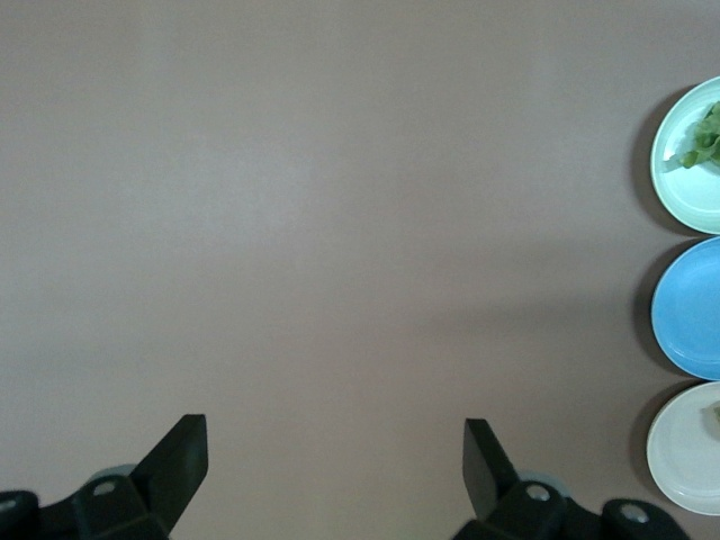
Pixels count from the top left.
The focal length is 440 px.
The depth of the spot at pixel <471, 510> is 64.9 centimetres.
The depth of the spot at pixel <660, 201> is 57.7 centimetres.
The depth of the spot at pixel <468, 287> is 60.5 centimetres.
